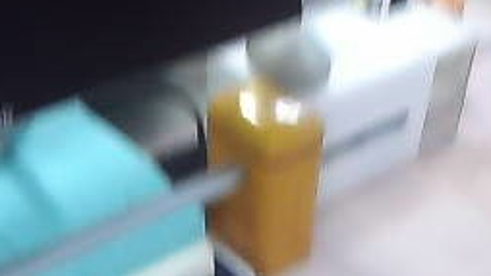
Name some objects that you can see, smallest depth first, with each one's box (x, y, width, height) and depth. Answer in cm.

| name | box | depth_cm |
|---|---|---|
| orange bottle | [209, 81, 114, 195] | 64.3 |
| white box | [209, 0, 267, 203] | 77.9 |

